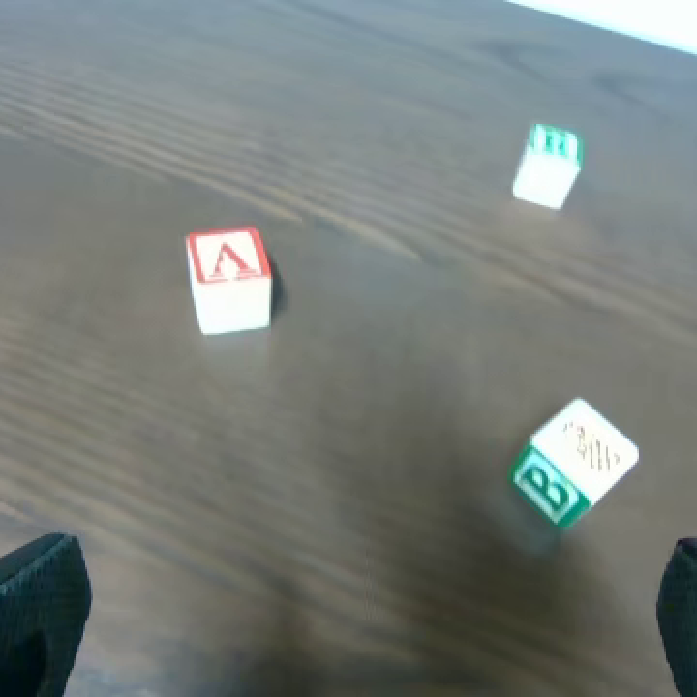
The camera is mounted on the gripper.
Q: For my lab report, what is the width of the white cube located at x=550, y=163, in centimetres?
A: 3.1
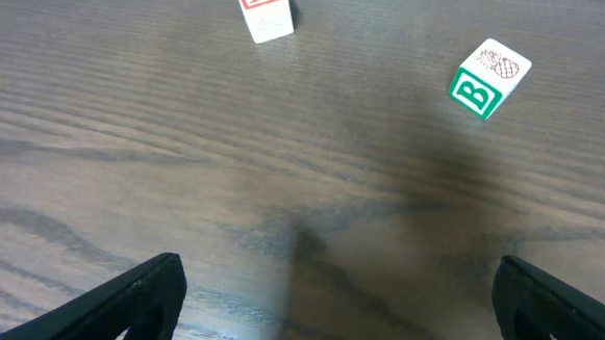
Q: For my lab report, what is the width of the cube located at x=494, y=69, in centimetres?
A: 3.2
